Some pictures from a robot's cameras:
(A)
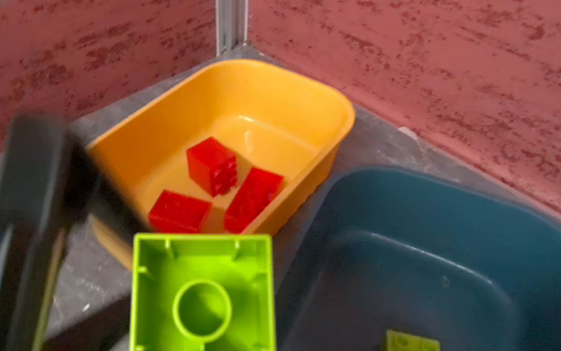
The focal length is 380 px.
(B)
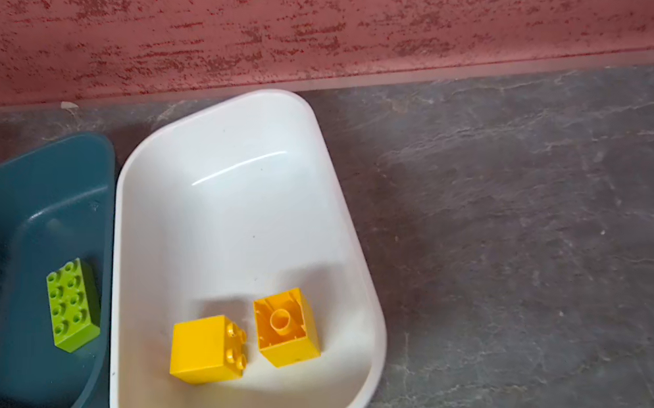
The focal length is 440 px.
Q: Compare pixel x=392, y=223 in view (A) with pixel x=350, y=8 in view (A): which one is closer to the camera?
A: Pixel x=392, y=223 in view (A)
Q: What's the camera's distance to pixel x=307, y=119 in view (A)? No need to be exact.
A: Approx. 16 inches
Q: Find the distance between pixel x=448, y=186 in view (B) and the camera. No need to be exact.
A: Approx. 14 inches
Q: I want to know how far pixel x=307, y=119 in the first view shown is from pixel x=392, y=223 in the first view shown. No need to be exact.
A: Approx. 5 inches
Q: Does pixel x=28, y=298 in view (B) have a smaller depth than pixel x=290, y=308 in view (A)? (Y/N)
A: N
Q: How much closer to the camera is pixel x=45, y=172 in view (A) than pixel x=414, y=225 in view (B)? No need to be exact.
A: 11 inches
